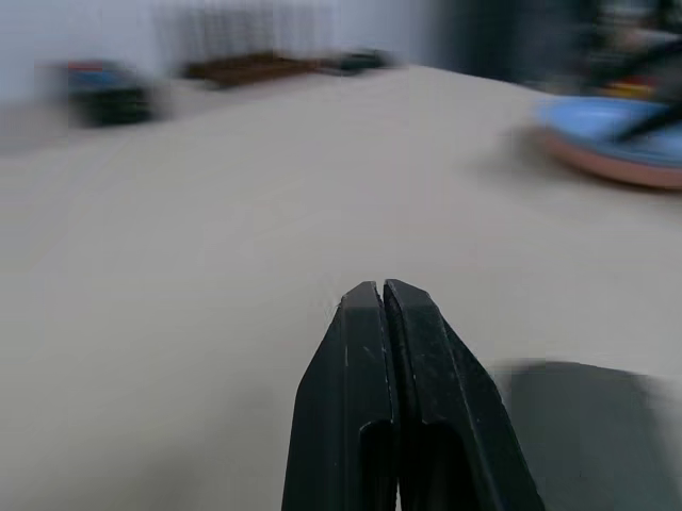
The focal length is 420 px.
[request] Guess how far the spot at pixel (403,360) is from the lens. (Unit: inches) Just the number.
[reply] 2.7
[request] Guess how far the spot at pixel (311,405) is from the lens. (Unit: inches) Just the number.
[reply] 2.5
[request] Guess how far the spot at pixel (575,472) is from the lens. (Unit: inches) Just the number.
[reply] 6.0
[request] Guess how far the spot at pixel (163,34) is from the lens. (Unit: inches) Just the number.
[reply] 25.3
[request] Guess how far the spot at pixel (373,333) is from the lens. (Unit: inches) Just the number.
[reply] 2.9
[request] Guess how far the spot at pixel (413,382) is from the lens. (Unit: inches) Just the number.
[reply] 2.5
